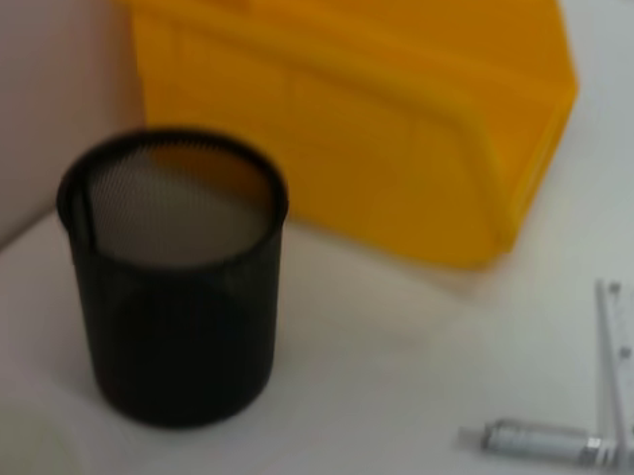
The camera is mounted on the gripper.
What's the actual width across the pen holder? Measure in cm.
=> 7.4cm
How far from the camera would you say the pen holder is? Measure in cm.
=> 28.5cm
Guess the length of the pen holder. Measure in cm.
=> 12.5cm
How much distance lies between the bin at (354, 96) and the pen holder at (179, 277), point to point? Measure in cm.
=> 13.5cm
Along the viewing direction, how far away is the ruler? Measure in cm.
=> 40.4cm
